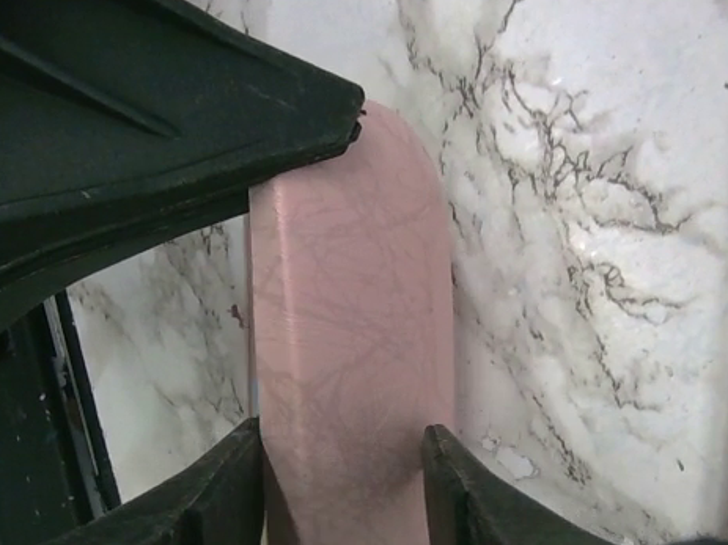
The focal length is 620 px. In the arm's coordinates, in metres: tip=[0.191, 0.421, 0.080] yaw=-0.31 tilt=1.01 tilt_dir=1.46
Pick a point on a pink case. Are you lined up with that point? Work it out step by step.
Pink case: at (351, 231)
Spot straight below the gripper: (343, 438)
Gap right in the picture ≈ 0.010 m
Gap up in the picture ≈ 0.045 m
Picture right, in the arm's axes = (cos(yaw), sin(yaw)) = (cos(-0.31), sin(-0.31)) = (0.952, -0.305)
Picture up, in the arm's axes = (-sin(yaw), cos(yaw)) = (0.305, 0.952)
Move = gap right × picture right + gap up × picture up = 0.010 × (0.952, -0.305) + 0.045 × (0.305, 0.952) = (0.023, 0.040) m
Target = tip + move = (0.191, 0.421) + (0.023, 0.040) = (0.214, 0.461) m
Length of the move = √(0.023² + 0.040²) = 0.046 m
Lined up (within 0.02 m)? 0.046 ≥ 0.02, so no
